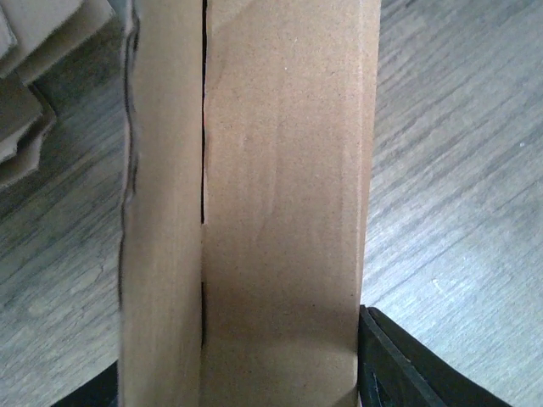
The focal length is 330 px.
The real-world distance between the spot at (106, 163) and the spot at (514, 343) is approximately 10 in.
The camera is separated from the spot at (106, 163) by 7 in.
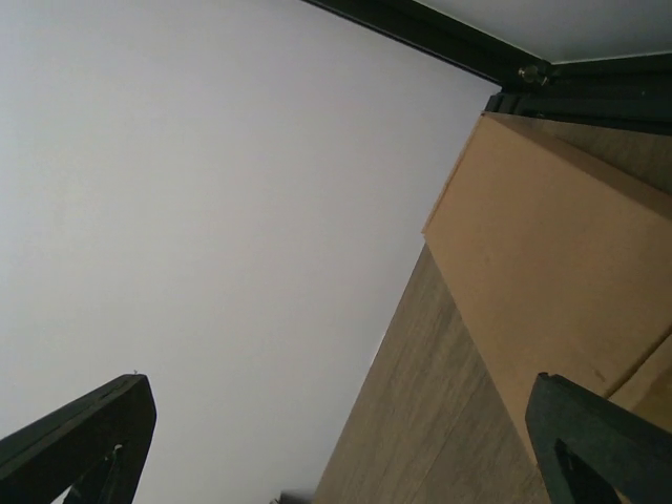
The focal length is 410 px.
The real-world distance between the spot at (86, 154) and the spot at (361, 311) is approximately 13 in.
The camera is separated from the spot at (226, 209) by 16 in.
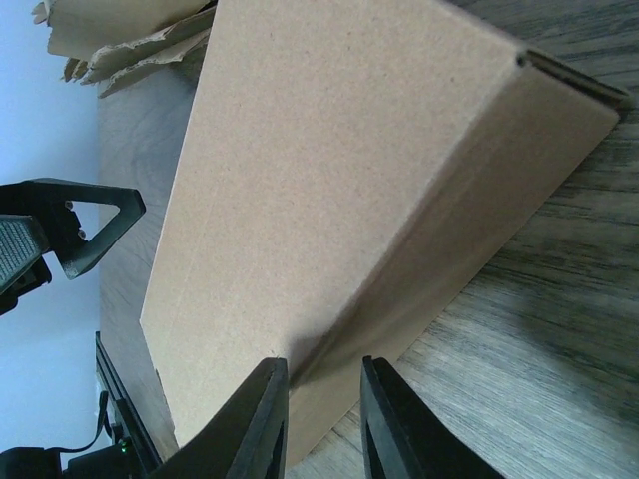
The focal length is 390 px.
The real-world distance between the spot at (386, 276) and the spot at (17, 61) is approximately 27 in.
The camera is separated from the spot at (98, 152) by 23 in.
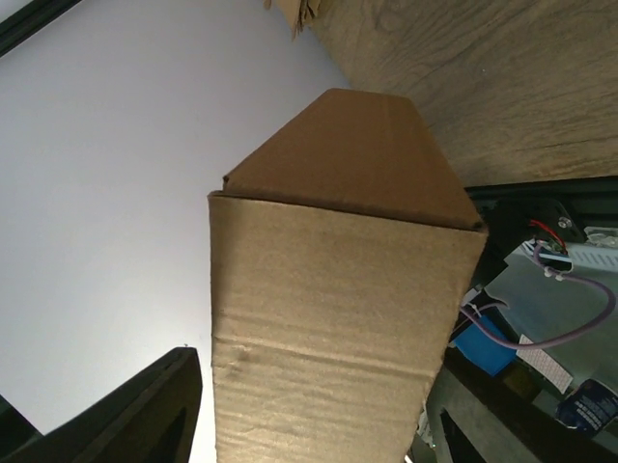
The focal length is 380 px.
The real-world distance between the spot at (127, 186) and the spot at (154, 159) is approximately 3 in.
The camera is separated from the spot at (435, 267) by 3 in.
